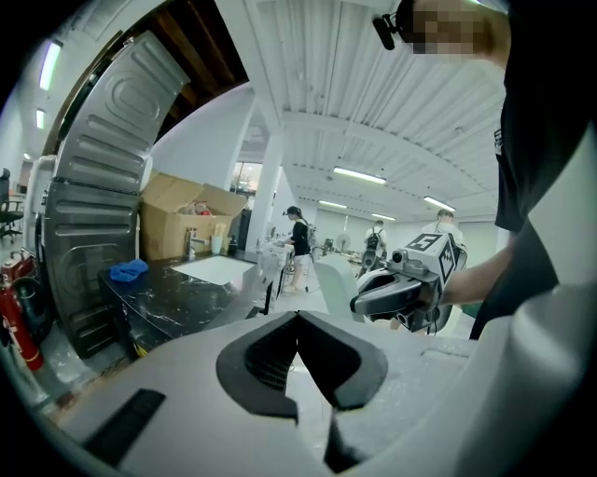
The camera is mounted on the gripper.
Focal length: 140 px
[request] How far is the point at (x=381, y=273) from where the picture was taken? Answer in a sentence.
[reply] The distance from the camera to the point at (x=381, y=273) comes out to 22.0 cm.
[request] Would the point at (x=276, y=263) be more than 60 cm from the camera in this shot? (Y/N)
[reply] Y.
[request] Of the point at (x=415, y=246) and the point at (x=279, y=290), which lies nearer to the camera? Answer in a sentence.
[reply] Of the two, the point at (x=415, y=246) and the point at (x=279, y=290), the one nearest the camera is the point at (x=415, y=246).
